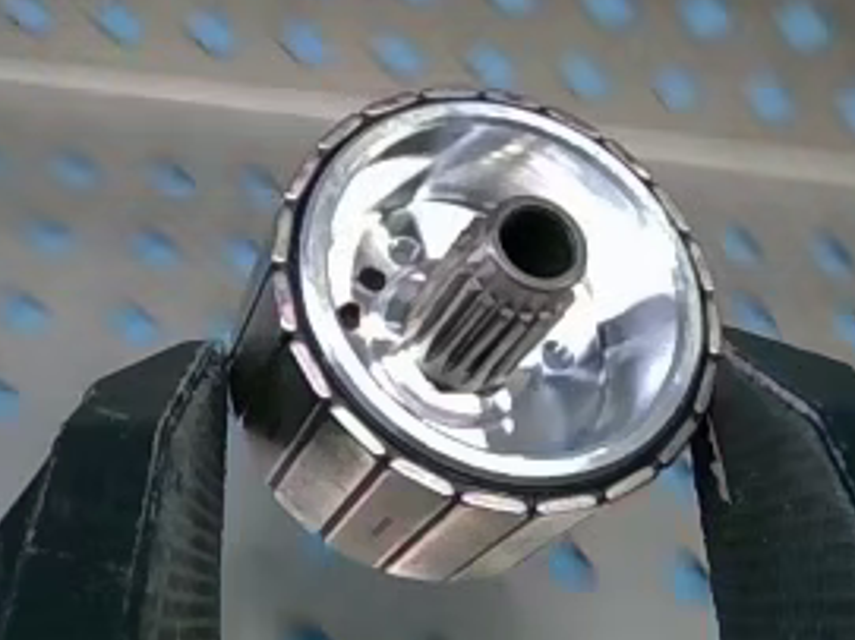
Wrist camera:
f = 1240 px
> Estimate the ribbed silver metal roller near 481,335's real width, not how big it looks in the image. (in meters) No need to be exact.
0.04 m
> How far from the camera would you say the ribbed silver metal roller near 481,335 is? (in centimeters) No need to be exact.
9 cm
